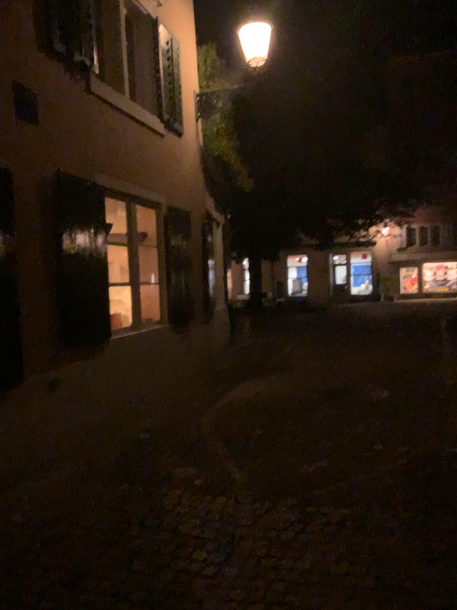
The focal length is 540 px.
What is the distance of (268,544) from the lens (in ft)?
9.54

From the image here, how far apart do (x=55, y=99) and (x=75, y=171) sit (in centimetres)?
61

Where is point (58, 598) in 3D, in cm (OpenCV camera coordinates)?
(-79, 135, 252)

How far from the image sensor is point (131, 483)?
3.74 meters

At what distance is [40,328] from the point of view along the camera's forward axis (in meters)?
4.21

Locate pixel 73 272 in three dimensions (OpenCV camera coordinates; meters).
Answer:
(-1.34, -0.28, 4.70)

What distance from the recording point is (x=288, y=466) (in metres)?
3.99

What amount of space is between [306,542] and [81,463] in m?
1.97

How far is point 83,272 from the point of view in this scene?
4.84m

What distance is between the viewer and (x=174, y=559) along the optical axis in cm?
279

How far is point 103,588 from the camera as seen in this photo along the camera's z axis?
259cm

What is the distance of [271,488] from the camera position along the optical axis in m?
3.60

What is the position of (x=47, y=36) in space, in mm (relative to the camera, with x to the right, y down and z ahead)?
(-1496, -2222, 4506)

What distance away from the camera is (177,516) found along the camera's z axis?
3.24 meters

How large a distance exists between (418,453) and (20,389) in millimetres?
2998

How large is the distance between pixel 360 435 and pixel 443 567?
2.04m

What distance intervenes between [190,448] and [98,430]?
87 centimetres

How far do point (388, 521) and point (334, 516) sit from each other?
11.7 inches
